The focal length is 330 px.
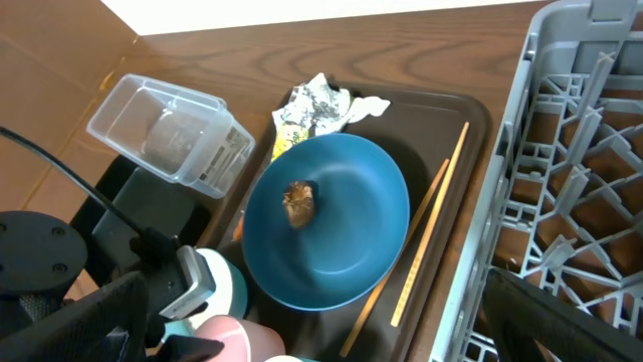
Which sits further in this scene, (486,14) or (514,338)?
(486,14)

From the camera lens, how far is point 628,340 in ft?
0.189

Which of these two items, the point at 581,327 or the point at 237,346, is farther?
the point at 237,346

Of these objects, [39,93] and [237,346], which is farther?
[39,93]

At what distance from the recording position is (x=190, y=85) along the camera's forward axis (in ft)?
2.244

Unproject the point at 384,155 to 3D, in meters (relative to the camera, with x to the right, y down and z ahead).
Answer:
(0.072, -0.026, 0.356)

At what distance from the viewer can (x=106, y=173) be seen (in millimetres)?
603

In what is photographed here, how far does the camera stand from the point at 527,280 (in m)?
0.284

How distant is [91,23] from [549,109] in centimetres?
99.7

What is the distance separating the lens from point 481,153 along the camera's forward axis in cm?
35.9

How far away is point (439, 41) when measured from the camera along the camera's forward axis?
452 millimetres

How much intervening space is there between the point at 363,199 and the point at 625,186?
24.3 cm

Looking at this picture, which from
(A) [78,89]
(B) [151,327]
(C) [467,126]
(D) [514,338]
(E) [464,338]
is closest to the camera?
(D) [514,338]

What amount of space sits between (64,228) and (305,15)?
533 millimetres

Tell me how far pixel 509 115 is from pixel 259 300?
1.094 ft

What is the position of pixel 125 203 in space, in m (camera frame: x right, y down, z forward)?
(-0.361, 0.045, 0.605)

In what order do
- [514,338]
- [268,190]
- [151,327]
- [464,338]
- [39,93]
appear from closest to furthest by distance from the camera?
[514,338] < [151,327] < [464,338] < [268,190] < [39,93]

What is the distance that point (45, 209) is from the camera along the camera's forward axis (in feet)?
2.390

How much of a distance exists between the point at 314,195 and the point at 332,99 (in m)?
0.137

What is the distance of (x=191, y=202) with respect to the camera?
0.524 meters

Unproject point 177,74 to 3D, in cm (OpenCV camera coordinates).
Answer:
(-31.6, -23.4, 72.7)

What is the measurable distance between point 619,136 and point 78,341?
39.7 centimetres

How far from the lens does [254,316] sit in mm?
394
